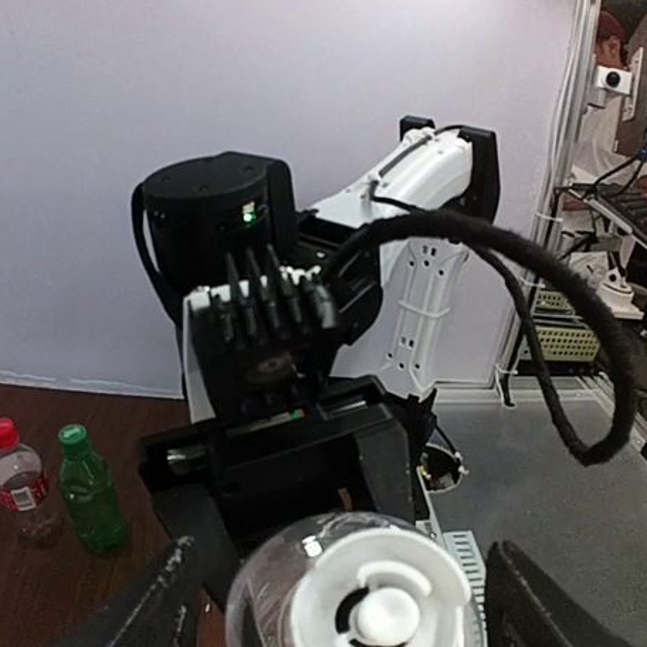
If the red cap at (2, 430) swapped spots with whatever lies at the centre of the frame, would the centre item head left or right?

Left

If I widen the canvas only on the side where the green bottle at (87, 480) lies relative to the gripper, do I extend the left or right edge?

Left

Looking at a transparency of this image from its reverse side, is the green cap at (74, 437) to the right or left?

Right

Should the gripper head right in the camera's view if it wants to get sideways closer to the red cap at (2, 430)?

No

